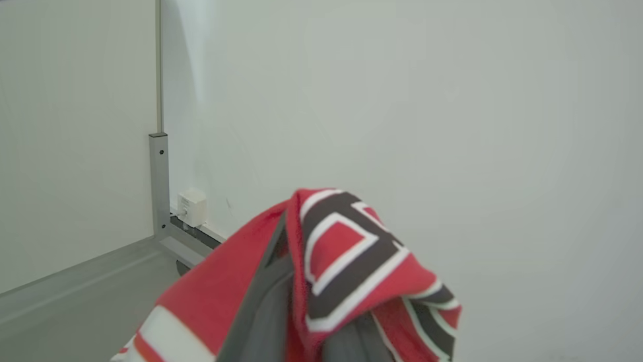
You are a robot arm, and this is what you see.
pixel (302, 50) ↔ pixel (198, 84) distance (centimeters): 36.9
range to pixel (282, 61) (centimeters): 73.8
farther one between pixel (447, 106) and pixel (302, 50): pixel (302, 50)
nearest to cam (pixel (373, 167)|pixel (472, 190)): pixel (472, 190)
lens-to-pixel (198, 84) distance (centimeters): 91.0
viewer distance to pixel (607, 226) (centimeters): 48.4
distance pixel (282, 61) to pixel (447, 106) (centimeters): 37.7
